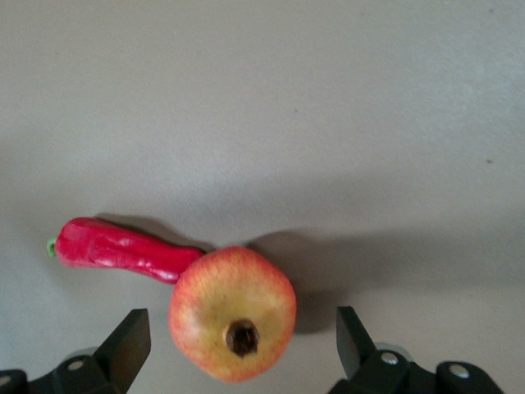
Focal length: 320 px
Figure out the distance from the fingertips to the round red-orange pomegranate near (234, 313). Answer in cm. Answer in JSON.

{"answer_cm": 0.5}

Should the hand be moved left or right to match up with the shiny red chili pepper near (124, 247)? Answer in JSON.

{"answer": "left"}

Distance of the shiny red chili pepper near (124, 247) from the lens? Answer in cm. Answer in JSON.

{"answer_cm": 22.6}

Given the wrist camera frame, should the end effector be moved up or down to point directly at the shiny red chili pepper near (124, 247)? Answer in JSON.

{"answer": "up"}

